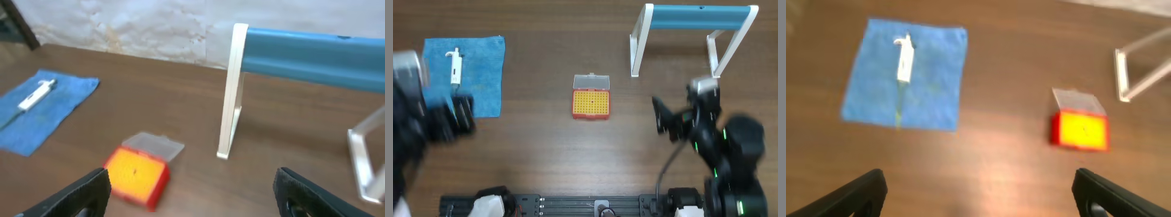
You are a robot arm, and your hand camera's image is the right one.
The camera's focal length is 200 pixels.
Looking at the image, how far left or right of the fingertips is the tip box at (1079, 130)?
A: 0.23 m to the left B: 0.23 m to the right

B

The tip box at (1079, 130): how far in front of the fingers, along the direction the hand points?
A: 1.59 m B: 0.34 m C: 3.46 m D: 0.73 m

B

